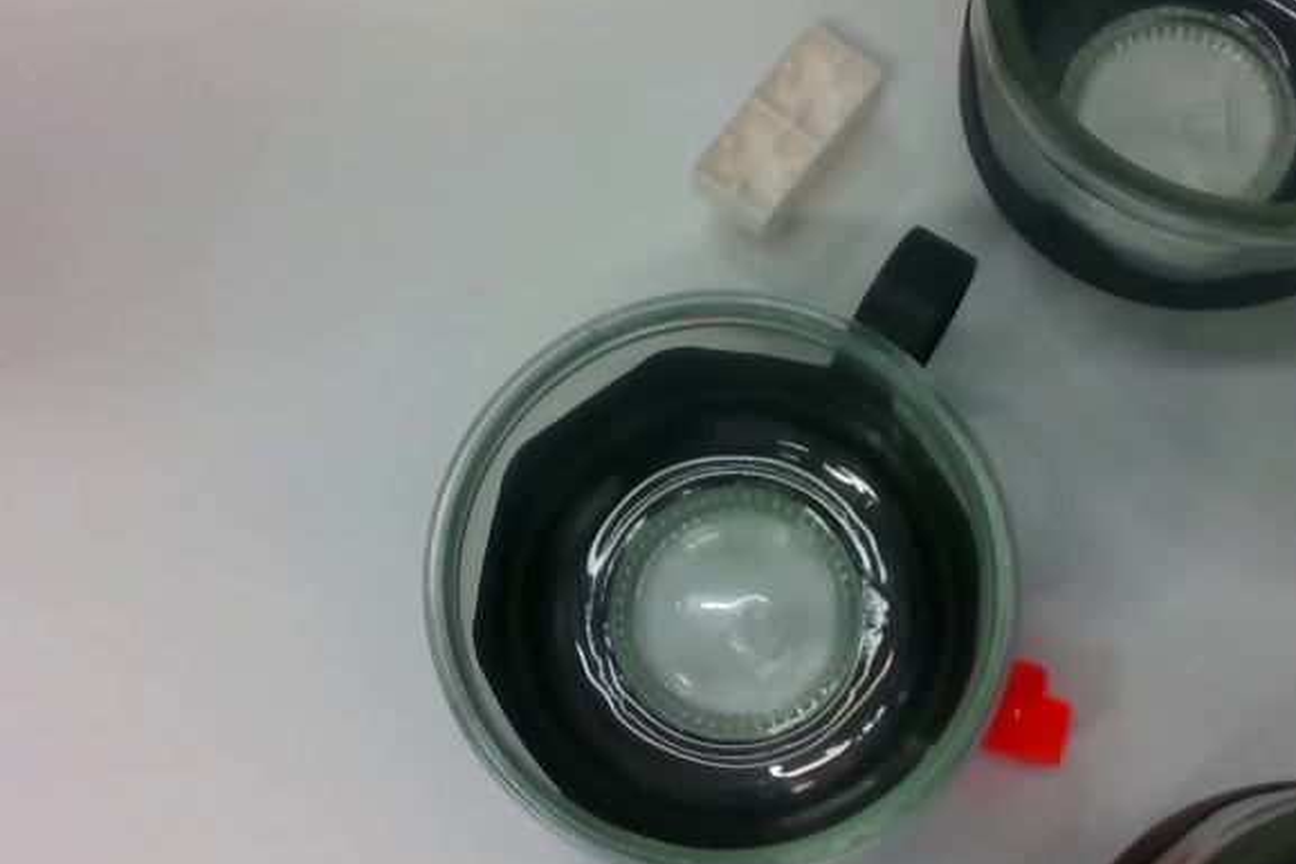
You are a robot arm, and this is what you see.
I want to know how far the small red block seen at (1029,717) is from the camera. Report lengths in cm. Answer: 20.6cm
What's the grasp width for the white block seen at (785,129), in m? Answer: 0.018m
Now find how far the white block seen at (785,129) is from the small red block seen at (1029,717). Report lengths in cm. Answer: 10.4cm
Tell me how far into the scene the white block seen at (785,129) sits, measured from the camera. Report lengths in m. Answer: 0.229m
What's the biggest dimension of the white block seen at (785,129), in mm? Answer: 36mm
